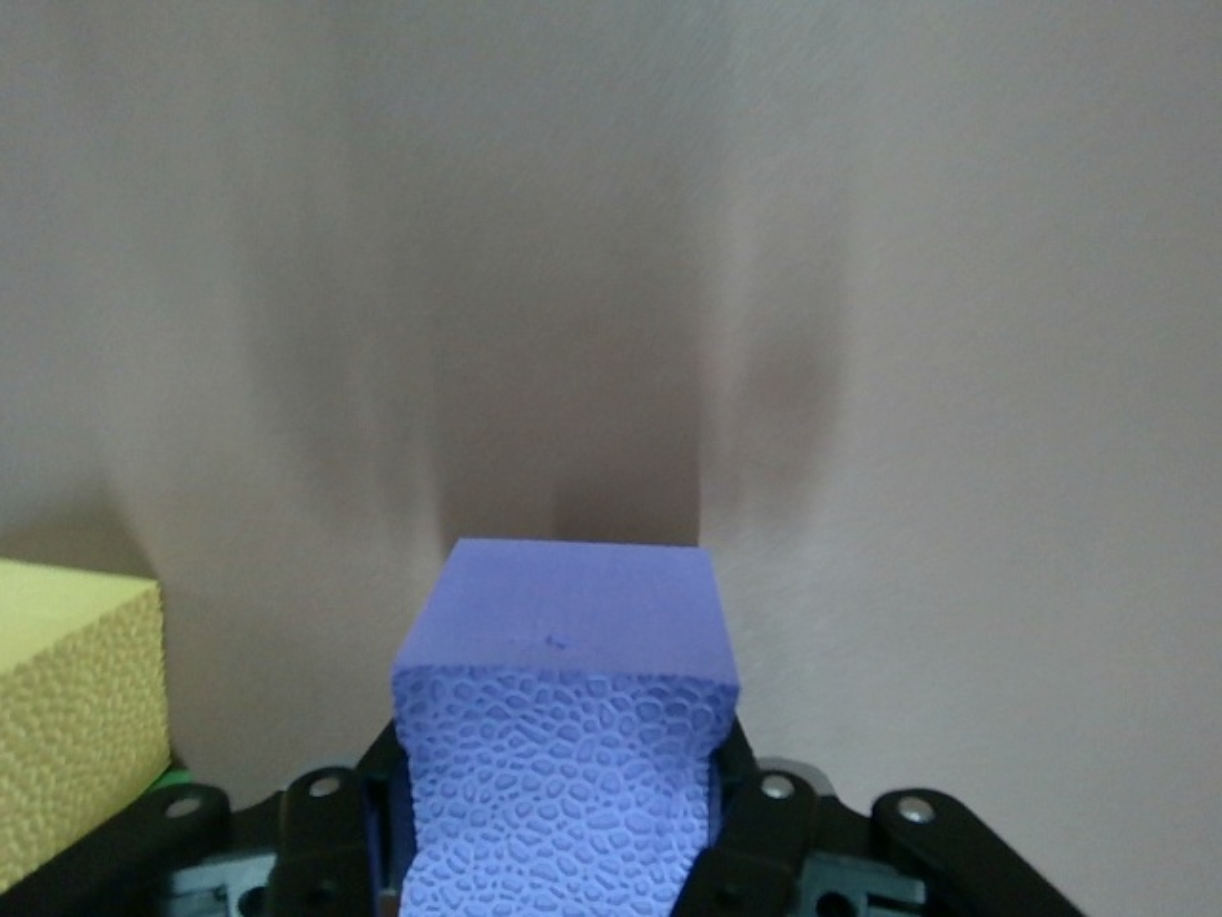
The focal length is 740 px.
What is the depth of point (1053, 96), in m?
0.160
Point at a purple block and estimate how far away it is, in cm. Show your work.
Pixel: (566, 682)
Opposite edges: (397, 727), (727, 730)
Apparent span = √((727 - 397)² + (730 - 727)²) = 330 px
Actual span ≈ 5.7 cm
Depth = focal length × actual span / apparent span = 740 × 5.7 / 330 = 12.8 cm
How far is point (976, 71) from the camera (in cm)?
16.0
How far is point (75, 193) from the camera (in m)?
0.179
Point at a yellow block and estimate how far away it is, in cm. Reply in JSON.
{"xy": [83, 658], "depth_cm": 18.0}
